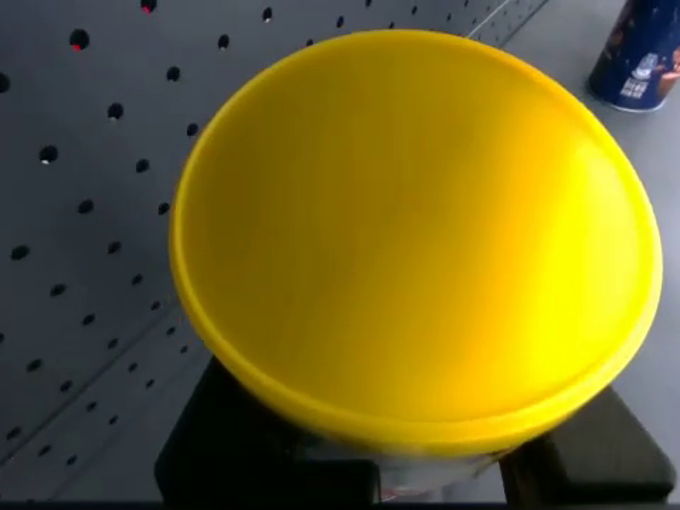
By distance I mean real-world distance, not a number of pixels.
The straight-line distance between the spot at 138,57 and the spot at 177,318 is 5.4 inches.
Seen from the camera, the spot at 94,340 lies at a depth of 8.6 inches.
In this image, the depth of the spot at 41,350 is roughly 7.8 inches.
